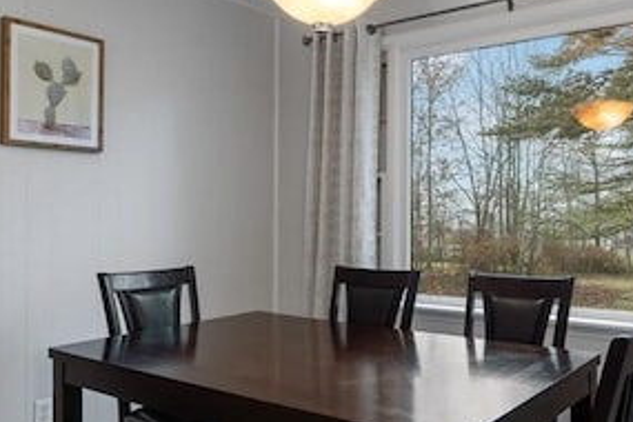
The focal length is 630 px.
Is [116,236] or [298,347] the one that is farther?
[116,236]

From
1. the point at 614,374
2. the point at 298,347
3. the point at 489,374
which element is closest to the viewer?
the point at 614,374

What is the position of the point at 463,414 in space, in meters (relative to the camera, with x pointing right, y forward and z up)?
(0.33, 1.39, -0.46)

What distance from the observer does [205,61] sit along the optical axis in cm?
366

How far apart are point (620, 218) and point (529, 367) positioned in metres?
1.31

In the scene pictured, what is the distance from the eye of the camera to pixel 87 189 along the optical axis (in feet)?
10.4

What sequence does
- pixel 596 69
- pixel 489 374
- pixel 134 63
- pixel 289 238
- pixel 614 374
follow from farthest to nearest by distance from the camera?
1. pixel 289 238
2. pixel 134 63
3. pixel 596 69
4. pixel 489 374
5. pixel 614 374

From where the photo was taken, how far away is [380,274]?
2.70 meters

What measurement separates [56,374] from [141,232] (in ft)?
4.27

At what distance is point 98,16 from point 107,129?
0.53m

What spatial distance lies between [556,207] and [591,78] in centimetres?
63

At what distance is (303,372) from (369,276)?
3.26ft

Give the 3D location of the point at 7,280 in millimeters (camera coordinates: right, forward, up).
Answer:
(-1274, 2892, -297)

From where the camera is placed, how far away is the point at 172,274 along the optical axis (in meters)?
2.78

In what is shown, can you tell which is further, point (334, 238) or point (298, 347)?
point (334, 238)

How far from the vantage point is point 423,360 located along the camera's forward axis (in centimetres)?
192

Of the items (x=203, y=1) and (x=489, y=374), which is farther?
(x=203, y=1)

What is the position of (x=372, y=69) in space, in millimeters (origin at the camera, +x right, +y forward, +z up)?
(319, 3450, 769)

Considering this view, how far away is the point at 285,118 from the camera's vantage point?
400 cm

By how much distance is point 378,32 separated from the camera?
3.47 m

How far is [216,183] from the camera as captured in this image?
3.73 m

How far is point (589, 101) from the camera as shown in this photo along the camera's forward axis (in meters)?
2.84

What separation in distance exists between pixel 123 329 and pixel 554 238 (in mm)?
1977
